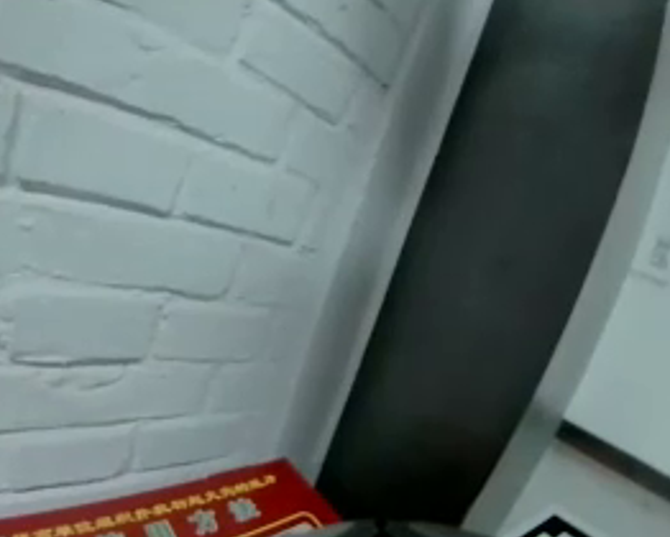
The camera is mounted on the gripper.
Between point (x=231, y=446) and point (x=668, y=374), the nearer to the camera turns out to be point (x=231, y=446).
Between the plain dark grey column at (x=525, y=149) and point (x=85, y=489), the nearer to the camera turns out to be point (x=85, y=489).
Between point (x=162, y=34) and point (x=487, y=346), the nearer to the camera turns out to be point (x=162, y=34).
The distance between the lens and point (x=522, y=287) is 361 mm.
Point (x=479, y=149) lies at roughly 408 mm from the camera.
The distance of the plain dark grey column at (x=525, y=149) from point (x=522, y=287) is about 144 mm.
